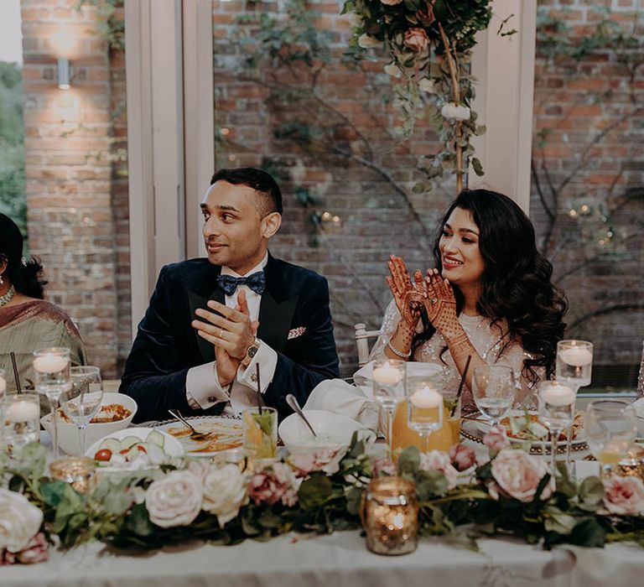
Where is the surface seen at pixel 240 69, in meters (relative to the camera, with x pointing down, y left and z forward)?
(-0.86, 0.31, 3.08)

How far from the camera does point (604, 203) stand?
10.4 ft

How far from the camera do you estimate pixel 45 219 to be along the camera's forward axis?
3080 millimetres

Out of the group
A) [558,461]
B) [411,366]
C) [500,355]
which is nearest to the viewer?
[558,461]

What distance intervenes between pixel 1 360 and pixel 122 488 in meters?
1.28

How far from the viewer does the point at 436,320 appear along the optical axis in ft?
7.88

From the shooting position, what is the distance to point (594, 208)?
3176 mm

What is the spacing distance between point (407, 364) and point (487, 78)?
4.70 ft

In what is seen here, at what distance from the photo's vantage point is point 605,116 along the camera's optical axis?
3.12 m

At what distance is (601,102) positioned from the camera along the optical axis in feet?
10.2

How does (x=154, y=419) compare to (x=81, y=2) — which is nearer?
(x=154, y=419)

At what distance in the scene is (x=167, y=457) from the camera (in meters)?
1.43

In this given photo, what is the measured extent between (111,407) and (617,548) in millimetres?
1141

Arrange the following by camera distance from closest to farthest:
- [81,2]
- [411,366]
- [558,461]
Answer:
[558,461] < [411,366] < [81,2]

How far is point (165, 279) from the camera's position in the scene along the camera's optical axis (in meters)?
2.41

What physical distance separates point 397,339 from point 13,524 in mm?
1455

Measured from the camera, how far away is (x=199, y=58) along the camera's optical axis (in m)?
3.04

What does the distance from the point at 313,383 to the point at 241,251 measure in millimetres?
432

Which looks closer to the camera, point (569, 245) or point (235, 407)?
point (235, 407)

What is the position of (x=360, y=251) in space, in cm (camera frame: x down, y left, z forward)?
(-17, -15, 319)

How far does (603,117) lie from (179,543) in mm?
2513

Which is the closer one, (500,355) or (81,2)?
(500,355)

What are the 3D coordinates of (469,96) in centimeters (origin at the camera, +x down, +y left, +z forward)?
(-69, -51, 280)
